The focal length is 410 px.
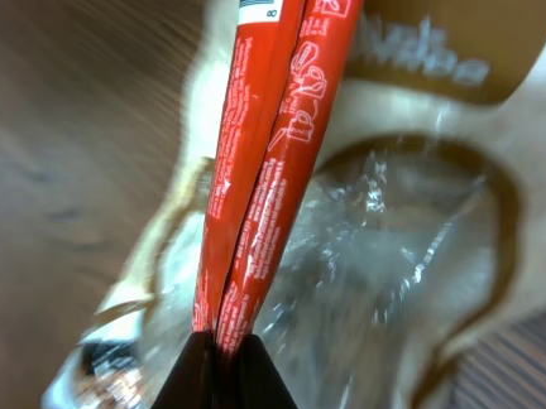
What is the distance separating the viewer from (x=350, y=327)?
5.58 inches

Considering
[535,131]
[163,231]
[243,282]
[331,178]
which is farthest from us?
[163,231]

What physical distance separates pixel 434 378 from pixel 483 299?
2.9 centimetres

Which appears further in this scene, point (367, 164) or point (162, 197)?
point (162, 197)

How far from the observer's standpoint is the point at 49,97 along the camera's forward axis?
229 mm

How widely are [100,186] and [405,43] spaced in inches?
6.18

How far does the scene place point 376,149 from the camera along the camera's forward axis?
133 millimetres

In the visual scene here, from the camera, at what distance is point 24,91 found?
9.52 inches

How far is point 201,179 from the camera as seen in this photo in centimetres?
16.7

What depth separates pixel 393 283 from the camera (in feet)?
0.449

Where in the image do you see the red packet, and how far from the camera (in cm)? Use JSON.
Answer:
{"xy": [267, 169], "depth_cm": 8.0}

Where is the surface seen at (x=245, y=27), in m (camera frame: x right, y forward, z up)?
(-0.006, 0.082, 0.035)

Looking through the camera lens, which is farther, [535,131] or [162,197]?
[162,197]

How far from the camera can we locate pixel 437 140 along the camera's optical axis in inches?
4.95

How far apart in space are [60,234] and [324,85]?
200 mm

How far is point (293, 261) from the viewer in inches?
5.84

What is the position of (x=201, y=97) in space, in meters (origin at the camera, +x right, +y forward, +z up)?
(-0.031, 0.176, 0.046)
